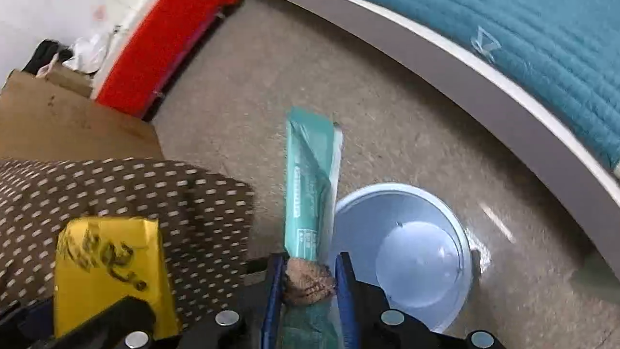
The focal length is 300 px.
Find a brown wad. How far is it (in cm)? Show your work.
Position in the image: (308, 282)
Edge pixels: (307, 306), (311, 261)
Apparent span = √((311 - 307)² + (306 - 261)²) = 45 px
Actual span ≈ 1.7 cm
Depth = focal length · actual span / apparent span = 300 · 1.7 / 45 = 11.3 cm
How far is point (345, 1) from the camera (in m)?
0.37
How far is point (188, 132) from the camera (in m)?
1.18
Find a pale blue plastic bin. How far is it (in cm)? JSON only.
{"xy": [402, 247], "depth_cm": 62.1}
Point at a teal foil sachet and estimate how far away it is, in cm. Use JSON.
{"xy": [311, 199], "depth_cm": 12.2}
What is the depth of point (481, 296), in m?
0.53
